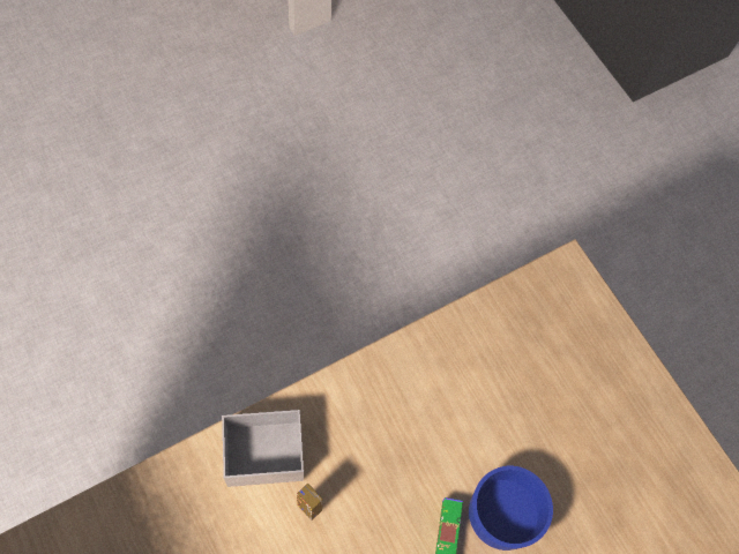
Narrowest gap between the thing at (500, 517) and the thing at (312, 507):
16.6 cm
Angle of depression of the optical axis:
66 deg
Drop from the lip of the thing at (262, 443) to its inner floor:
5.0 cm
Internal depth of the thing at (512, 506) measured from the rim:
4.2 cm
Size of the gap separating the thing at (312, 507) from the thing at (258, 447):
1.7 cm
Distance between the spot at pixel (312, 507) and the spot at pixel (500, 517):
22.7 cm
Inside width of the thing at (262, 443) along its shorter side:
6.7 cm
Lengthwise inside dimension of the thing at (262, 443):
8.4 cm
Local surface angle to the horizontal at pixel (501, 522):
0 deg
